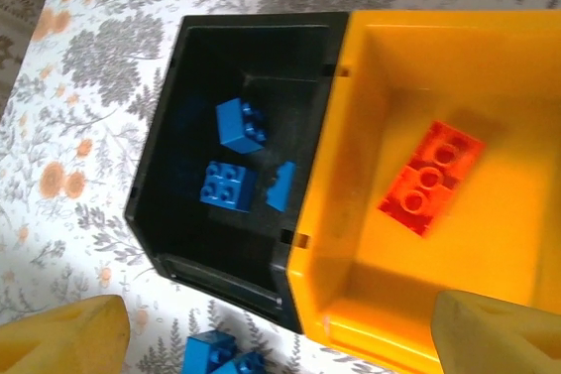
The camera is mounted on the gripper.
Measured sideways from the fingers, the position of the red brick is 8.8 centimetres to the right.
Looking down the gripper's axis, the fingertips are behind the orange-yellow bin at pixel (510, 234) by 10.7 centimetres.
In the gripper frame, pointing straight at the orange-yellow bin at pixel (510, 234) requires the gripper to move down.
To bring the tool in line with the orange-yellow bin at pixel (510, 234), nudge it right.
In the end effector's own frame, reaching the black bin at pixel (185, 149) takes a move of 6.3 centimetres to the left, 3.5 centimetres down and 18.3 centimetres forward.
